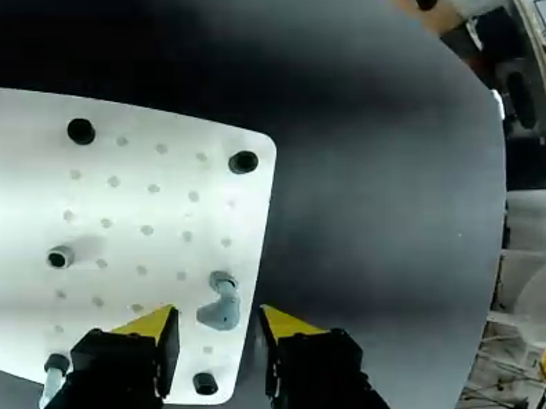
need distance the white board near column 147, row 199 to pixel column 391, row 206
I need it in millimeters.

168 millimeters

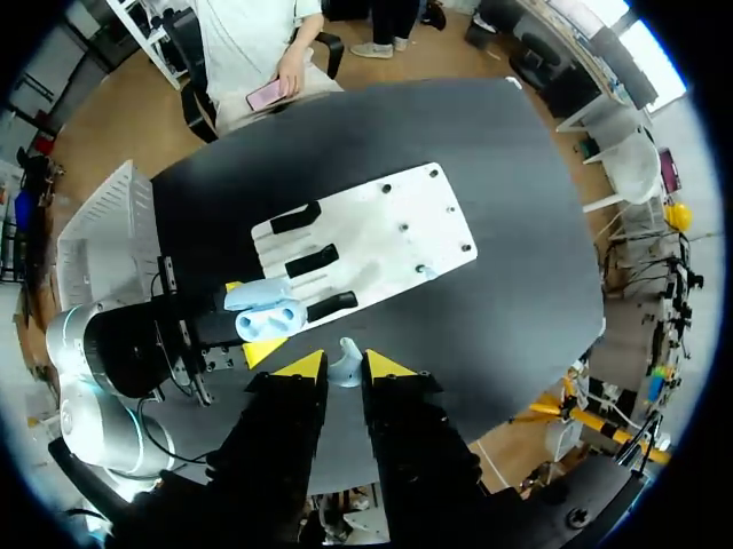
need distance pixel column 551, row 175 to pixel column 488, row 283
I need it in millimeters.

308 millimeters

